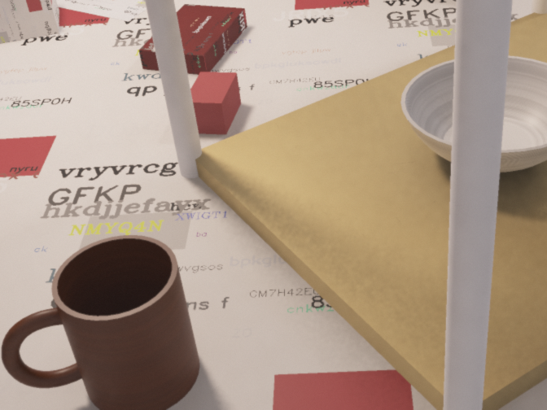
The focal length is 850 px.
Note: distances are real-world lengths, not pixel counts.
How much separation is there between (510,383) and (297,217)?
0.646 feet

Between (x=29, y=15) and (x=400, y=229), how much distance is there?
0.52 m

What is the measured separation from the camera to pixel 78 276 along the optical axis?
1.615 feet

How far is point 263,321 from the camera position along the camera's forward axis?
21.29 inches

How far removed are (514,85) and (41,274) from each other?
38.6cm

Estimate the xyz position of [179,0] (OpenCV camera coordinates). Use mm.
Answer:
(-106, -230, 957)

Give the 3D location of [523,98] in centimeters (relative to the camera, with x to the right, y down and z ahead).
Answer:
(19.6, -8.3, 65.8)

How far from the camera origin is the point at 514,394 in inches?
18.44

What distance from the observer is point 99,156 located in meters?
0.71

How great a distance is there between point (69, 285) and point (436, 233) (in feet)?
0.79

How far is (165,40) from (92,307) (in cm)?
20.4

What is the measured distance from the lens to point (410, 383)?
1.600ft

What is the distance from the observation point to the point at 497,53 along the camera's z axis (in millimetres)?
308

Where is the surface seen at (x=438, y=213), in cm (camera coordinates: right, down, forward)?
(11.4, 0.6, 58.2)

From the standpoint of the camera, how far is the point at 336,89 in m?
0.76

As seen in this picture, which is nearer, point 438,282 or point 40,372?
point 40,372

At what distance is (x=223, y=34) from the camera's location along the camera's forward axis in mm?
830

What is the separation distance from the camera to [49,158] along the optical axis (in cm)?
72.1

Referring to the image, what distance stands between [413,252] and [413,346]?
0.08m
